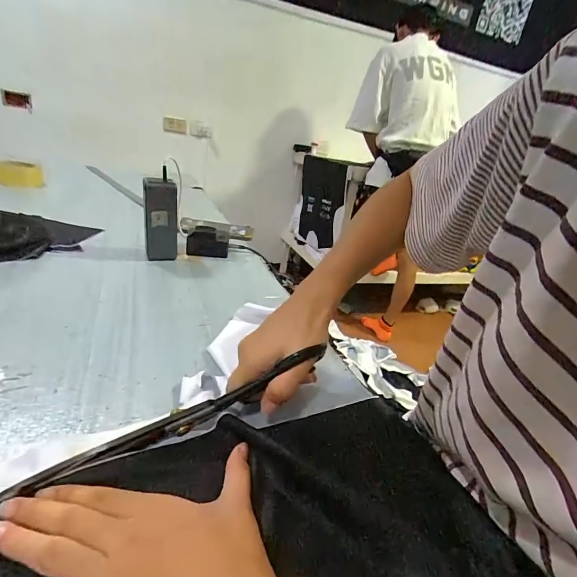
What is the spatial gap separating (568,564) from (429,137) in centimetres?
153.3

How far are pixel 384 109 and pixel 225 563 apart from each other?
5.156 feet

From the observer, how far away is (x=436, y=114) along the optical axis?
4.677 ft

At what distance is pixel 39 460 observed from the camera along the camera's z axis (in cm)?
22.9

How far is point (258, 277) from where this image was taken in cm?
61.3

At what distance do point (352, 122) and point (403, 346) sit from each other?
3.461 ft

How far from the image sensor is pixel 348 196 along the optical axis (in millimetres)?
1659

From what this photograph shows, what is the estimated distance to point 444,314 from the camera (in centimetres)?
188.5

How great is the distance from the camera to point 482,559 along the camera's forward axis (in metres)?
0.239

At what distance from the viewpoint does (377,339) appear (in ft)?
6.050

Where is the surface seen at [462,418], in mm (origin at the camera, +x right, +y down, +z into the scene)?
(133, 100, 272)

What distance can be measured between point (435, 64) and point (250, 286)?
1.312m

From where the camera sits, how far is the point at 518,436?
0.760 feet

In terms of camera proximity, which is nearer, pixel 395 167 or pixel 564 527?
pixel 564 527

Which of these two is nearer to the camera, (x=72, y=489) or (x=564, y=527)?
(x=564, y=527)

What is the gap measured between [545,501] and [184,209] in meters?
1.225

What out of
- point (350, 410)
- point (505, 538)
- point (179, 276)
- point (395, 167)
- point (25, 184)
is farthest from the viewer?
point (395, 167)

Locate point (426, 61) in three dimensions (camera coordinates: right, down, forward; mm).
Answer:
(517, -852, 1333)

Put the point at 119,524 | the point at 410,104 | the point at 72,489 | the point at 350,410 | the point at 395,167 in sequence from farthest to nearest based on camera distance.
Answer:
the point at 395,167 > the point at 410,104 > the point at 350,410 > the point at 72,489 > the point at 119,524

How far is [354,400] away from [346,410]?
0.62 inches

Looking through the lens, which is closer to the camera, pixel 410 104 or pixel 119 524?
pixel 119 524

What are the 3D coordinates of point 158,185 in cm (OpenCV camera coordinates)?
(-20.4, -16.3, 56.0)

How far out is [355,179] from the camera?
5.344ft
